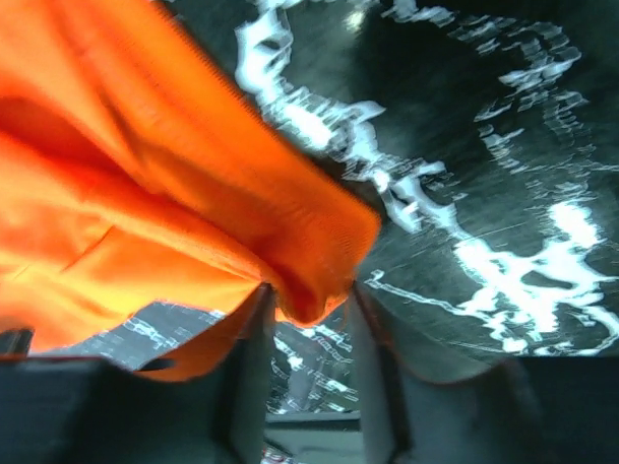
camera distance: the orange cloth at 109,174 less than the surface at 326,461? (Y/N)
Y

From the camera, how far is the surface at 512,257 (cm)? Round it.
roughly 14cm

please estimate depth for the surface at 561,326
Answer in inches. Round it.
roughly 6in

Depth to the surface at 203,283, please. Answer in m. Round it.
roughly 0.18m

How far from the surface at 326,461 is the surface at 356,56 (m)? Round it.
roughly 0.56m

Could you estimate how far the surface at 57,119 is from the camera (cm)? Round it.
roughly 15cm

